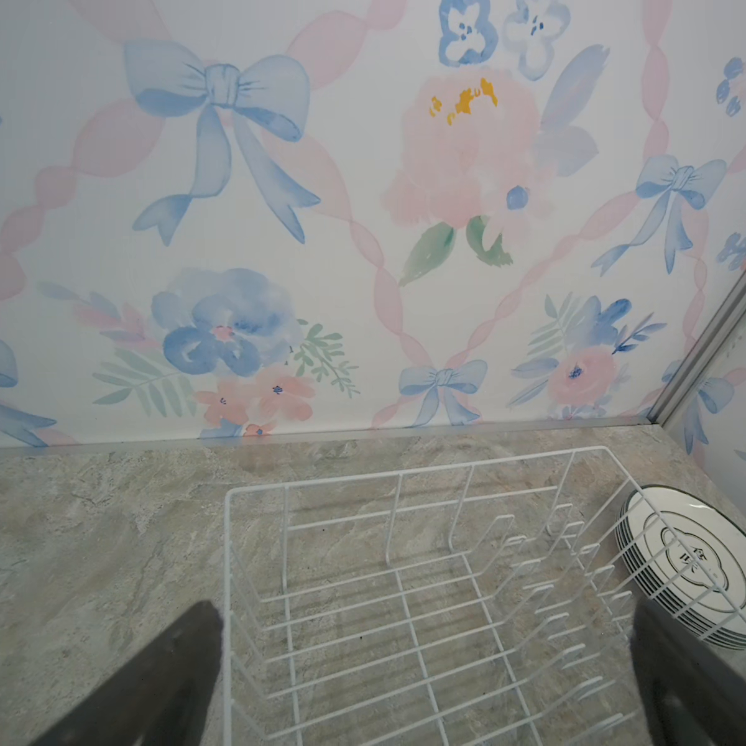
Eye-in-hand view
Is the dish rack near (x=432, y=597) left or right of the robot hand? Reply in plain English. Measured against the claw, the dish rack near (x=432, y=597) lies right.
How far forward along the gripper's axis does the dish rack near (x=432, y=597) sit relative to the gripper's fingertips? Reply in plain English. The dish rack near (x=432, y=597) lies ahead of the gripper tips, along the gripper axis, by 24.6 cm.
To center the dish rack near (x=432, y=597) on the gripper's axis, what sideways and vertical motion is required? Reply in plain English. To line the gripper up with the dish rack near (x=432, y=597) in its own frame, it should move 1.2 cm to the right and 30.8 cm down.
